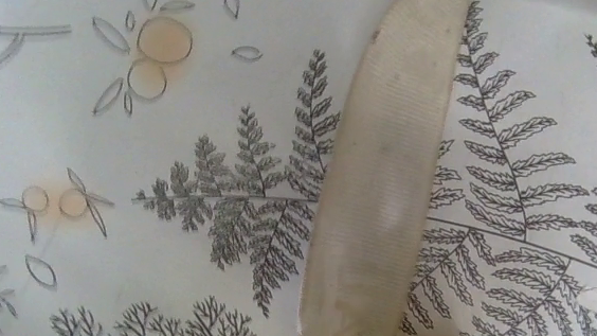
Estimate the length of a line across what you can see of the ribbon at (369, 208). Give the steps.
Actual size ≈ 2.5 cm
Endpoints: (321, 198), (426, 220)
Size in pixels = √((426 - 321)² + (220 - 198)²) = 107 px
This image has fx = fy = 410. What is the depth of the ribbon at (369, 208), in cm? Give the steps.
Distance = focal length · actual size / size in pixels = 410 · 2.5 / 107 = 9.6 cm
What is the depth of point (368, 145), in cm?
9.5
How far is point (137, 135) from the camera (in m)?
0.096
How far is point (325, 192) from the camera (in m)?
0.095
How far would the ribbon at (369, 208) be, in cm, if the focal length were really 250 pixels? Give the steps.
Distance = focal length · actual size / size in pixels = 250 · 2.5 / 107 = 5.8 cm
